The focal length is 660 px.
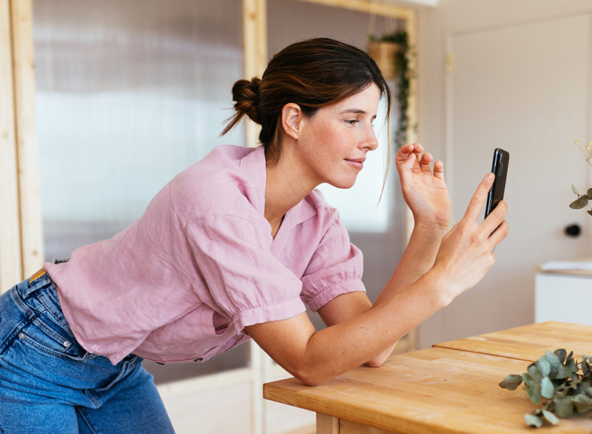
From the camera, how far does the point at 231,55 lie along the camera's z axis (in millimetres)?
3297

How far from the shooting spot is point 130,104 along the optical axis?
116 inches

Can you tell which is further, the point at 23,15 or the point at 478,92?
the point at 478,92

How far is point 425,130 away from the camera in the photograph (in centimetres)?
431

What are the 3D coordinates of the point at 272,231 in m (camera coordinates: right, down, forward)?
(-0.05, 0.03, 1.46)

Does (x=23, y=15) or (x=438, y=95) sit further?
(x=438, y=95)

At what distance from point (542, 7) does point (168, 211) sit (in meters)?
3.16

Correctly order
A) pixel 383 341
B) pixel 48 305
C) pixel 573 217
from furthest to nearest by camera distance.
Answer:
pixel 573 217 → pixel 48 305 → pixel 383 341

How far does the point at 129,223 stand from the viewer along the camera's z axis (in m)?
2.99

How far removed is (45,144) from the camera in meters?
2.70

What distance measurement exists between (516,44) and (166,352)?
3145 millimetres

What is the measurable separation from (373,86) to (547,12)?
107 inches

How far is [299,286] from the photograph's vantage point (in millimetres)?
1150

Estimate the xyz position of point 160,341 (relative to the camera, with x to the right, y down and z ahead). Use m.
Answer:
(-0.27, 0.25, 1.31)

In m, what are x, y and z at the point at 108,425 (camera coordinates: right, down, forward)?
(-0.41, 0.45, 1.45)

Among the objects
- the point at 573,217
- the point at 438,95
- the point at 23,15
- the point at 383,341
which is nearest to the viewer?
the point at 383,341

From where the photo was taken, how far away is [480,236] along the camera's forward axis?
3.66ft

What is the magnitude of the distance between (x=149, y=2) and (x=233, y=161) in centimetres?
193

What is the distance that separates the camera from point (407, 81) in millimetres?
4227

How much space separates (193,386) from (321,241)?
1891 mm

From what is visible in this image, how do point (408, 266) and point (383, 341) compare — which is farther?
point (408, 266)

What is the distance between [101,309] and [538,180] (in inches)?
119

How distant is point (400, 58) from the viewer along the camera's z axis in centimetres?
420
